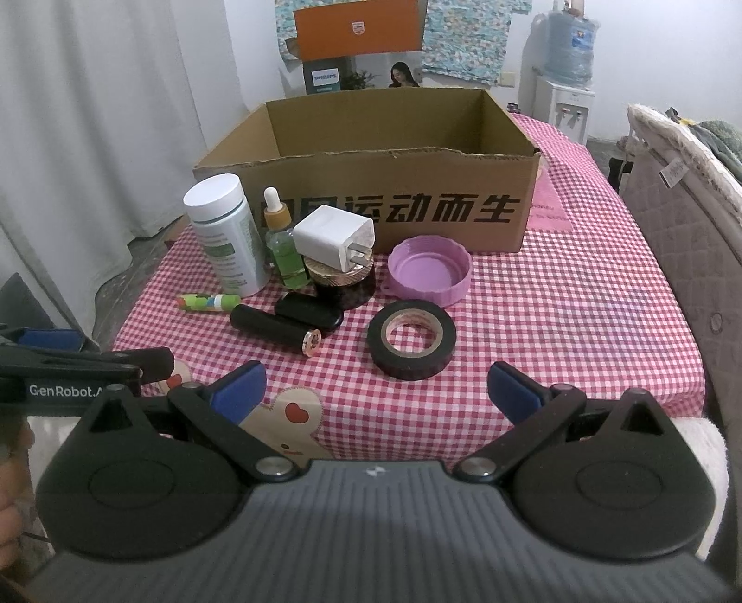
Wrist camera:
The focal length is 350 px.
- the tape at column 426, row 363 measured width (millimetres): 66
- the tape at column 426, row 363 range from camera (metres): 0.24
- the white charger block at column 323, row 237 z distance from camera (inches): 10
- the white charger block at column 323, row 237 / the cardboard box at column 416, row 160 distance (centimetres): 10
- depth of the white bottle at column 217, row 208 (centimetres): 25
